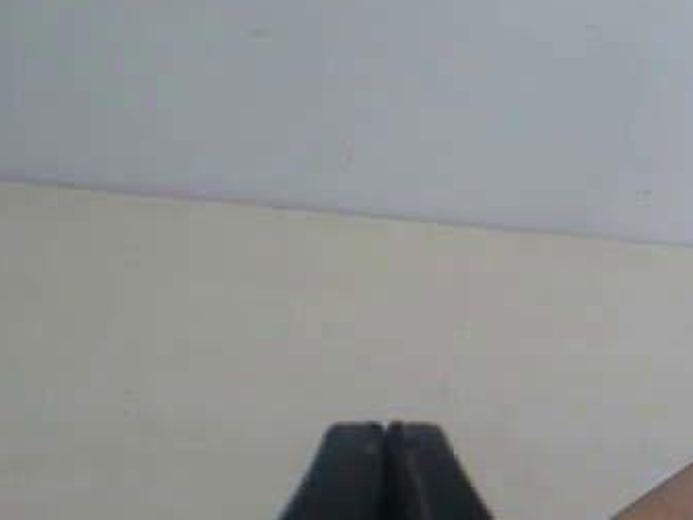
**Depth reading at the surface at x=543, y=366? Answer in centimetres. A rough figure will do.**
58cm

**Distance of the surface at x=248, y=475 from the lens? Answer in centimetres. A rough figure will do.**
44cm

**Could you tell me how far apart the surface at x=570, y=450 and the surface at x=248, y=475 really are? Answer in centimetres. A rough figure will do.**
17cm

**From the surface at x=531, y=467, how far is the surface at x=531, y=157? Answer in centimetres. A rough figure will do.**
30cm

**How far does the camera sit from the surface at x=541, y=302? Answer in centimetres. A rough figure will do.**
66cm

